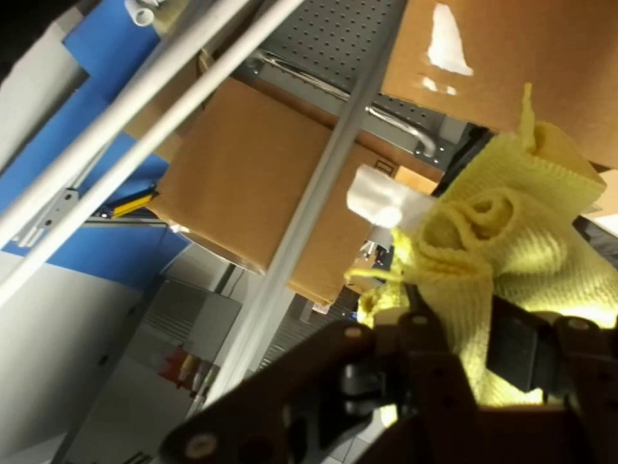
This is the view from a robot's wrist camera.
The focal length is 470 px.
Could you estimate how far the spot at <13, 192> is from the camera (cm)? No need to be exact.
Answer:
108 cm.
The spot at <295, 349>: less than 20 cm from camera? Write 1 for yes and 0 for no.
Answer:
1
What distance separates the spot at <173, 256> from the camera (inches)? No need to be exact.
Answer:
74 in.
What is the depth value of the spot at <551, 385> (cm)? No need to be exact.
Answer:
9 cm.
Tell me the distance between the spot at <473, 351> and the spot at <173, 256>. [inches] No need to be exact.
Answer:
72 in.
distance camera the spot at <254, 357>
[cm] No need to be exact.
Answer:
84 cm.
